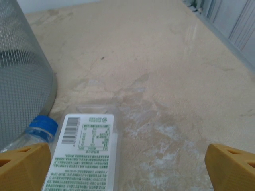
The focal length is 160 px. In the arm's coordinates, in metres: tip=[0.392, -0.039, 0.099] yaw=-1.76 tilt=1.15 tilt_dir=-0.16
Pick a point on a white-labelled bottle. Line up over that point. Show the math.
White-labelled bottle: at (85, 155)
Spot straight below the gripper: (133, 180)
Gap right in the image ≈ -0.040 m
Gap up in the image ≈ 0.013 m
Image right, in the arm's axes = (cos(yaw), sin(yaw)) = (cos(-1.76), sin(-1.76)) = (-0.188, -0.982)
Image up, in the arm's axes = (-sin(yaw), cos(yaw)) = (0.982, -0.188)
Move = gap right * image right + gap up * image up = -0.040 * (-0.188, -0.982) + 0.013 * (0.982, -0.188) = (0.020, 0.037) m
New position = tip + move = (0.392, -0.039) + (0.020, 0.037) = (0.412, -0.002) m
Length of the move = sqrt(0.020^2 + 0.037^2) = 0.042 m
Lined up before the move (within 0.02 m)? 0.042 >= 0.02, so no
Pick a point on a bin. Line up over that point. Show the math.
Bin: at (20, 79)
Spot straight below the gripper: (133, 180)
Gap right in the image ≈ -0.116 m
Gap up in the image ≈ 0.083 m
Image right, in the arm's axes = (cos(yaw), sin(yaw)) = (cos(-1.76), sin(-1.76)) = (-0.188, -0.982)
Image up, in the arm's axes = (-sin(yaw), cos(yaw)) = (0.982, -0.188)
Move = gap right * image right + gap up * image up = -0.116 * (-0.188, -0.982) + 0.083 * (0.982, -0.188) = (0.103, 0.098) m
New position = tip + move = (0.392, -0.039) + (0.103, 0.098) = (0.495, 0.059) m
Length of the move = sqrt(0.103^2 + 0.098^2) = 0.142 m
Lined up before the move (within 0.02 m)? 0.142 >= 0.02, so no
